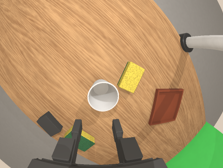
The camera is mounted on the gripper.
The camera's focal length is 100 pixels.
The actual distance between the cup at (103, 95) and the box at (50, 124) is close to 9 inches.
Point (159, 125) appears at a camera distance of 18 inches.
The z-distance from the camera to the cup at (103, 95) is 14 inches.
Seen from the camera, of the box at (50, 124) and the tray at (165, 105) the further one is the tray.
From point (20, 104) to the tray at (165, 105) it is 26 inches.
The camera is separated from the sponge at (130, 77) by 13 inches.
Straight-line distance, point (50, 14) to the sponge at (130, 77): 14 inches.
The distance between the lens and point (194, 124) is 21 inches.
